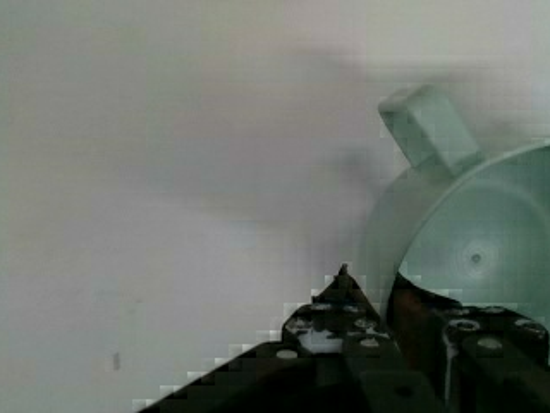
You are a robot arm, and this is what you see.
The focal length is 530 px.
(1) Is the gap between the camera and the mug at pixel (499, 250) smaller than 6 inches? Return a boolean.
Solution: False
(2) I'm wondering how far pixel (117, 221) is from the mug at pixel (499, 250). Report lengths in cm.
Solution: Looks like 15.7 centimetres.
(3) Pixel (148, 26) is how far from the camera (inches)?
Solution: It's roughly 8.2 inches from the lens.
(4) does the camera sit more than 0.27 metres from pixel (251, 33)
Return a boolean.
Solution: False
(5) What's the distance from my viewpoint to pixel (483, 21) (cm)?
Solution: That's 21.3 centimetres.
